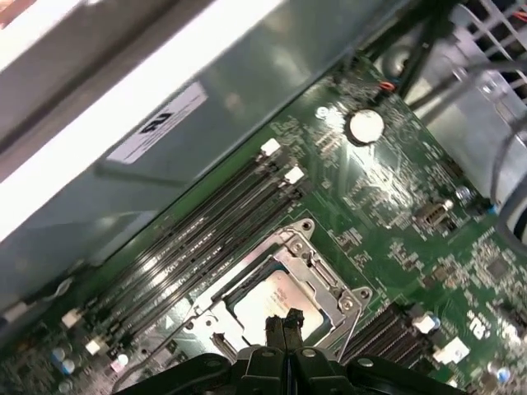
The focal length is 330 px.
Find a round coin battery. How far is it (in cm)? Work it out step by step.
Position in the image: (364, 125)
Opposite edges: (343, 132), (384, 122)
Size in pixels = √((384 - 343)² + (132 - 122)²) = 42 px
Real size ≈ 2.5 cm
Depth = focal length · real size / size in pixels = 330 · 2.5 / 42 = 19.6 cm
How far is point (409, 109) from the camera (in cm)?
20.2
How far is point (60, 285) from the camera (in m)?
0.17
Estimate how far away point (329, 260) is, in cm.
20.3
